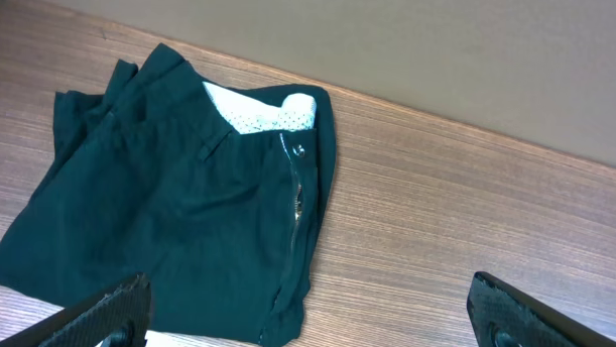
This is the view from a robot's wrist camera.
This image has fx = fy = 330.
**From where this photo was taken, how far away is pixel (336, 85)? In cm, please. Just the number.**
44.7

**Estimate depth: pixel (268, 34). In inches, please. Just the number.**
15.7

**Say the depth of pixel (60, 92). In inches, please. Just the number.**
15.3

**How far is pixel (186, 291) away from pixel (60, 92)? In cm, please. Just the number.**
29.4

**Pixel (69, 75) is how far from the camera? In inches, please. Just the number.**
15.7

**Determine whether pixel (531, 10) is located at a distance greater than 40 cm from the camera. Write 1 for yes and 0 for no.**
0

